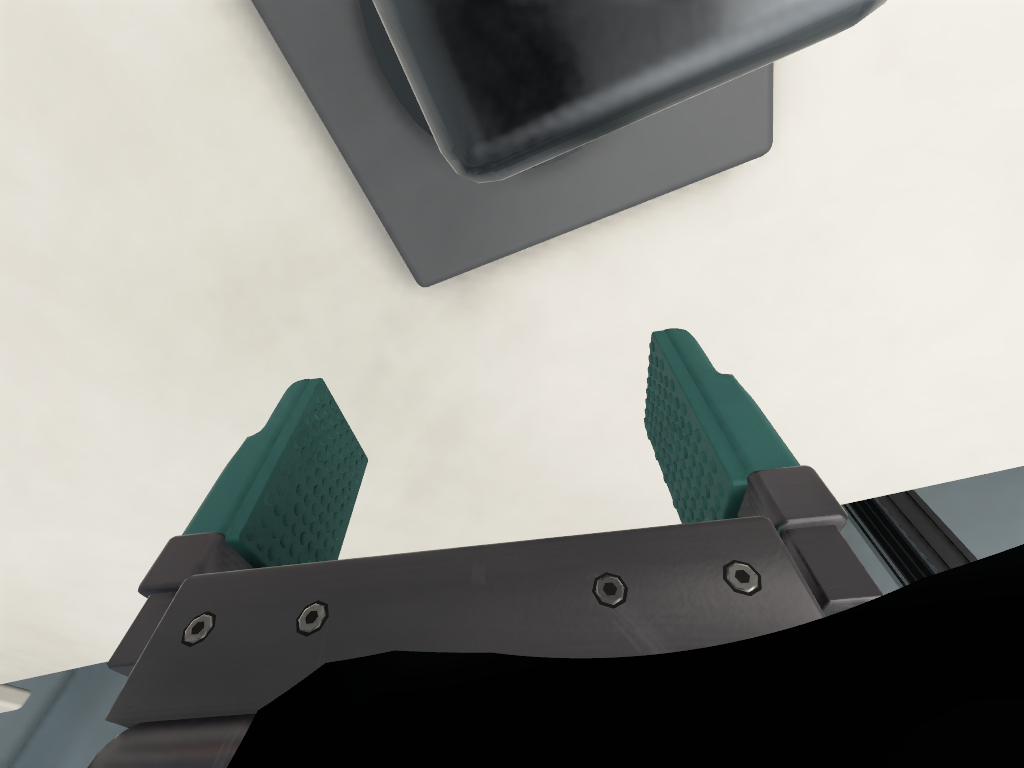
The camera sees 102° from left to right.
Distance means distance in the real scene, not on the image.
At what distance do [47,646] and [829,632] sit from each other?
915mm

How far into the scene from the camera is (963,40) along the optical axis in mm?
178

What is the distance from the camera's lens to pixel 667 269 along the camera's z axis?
241 mm

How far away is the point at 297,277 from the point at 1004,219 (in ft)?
1.29

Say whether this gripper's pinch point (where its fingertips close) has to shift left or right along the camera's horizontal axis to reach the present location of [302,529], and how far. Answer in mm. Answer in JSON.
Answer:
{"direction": "left", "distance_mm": 46}

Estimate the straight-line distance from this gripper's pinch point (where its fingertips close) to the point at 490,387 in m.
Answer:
0.16

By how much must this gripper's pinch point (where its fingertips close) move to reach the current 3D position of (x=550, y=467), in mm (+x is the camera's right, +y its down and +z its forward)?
(38, 65, 221)

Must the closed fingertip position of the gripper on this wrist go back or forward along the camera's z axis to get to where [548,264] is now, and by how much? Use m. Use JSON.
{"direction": "forward", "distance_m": 0.107}

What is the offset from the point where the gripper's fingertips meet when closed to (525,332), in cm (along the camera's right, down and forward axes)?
(1.4, -3.9, 13.5)

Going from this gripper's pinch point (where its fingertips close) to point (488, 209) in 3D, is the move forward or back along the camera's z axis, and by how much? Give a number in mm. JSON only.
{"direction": "forward", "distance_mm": 66}

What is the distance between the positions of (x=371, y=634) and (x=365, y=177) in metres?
0.19

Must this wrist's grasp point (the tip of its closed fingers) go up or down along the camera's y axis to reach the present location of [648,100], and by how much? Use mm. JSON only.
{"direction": "up", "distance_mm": 27}

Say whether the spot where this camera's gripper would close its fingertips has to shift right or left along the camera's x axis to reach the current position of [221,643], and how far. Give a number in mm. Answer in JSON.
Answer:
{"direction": "left", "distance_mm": 36}

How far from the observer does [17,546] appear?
409 millimetres

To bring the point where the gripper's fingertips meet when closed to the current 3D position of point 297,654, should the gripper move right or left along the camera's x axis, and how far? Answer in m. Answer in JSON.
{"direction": "left", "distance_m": 0.024}

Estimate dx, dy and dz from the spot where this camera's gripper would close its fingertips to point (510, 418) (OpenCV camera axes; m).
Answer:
(0.005, 0.020, 0.183)

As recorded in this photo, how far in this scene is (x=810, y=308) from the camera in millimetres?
260

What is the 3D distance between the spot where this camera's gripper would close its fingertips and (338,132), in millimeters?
138

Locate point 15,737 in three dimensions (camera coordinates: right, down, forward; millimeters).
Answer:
(-1943, 1383, 1633)

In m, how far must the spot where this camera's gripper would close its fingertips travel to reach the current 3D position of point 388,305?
0.15
